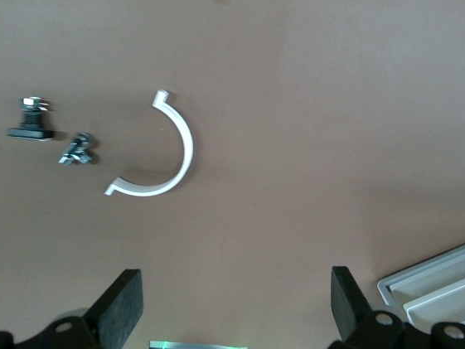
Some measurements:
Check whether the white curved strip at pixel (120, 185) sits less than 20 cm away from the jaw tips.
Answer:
Nope.
